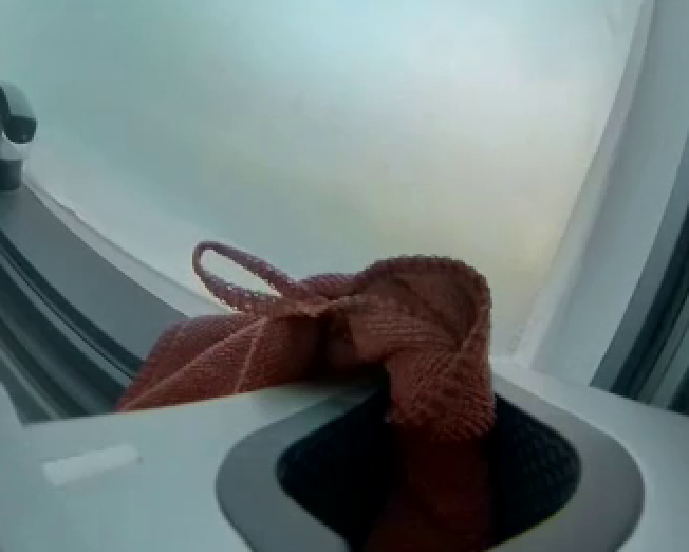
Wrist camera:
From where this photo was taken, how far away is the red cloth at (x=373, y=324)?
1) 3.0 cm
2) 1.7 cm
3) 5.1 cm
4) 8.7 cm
4)
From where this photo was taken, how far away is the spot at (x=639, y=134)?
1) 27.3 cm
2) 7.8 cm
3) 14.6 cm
2)
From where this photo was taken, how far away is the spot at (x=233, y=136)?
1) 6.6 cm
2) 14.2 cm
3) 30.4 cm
2)
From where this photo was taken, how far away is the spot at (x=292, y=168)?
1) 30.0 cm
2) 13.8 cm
2)
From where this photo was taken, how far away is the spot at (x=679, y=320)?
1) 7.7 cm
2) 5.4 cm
2)
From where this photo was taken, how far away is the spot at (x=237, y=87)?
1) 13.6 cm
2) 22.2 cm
1)
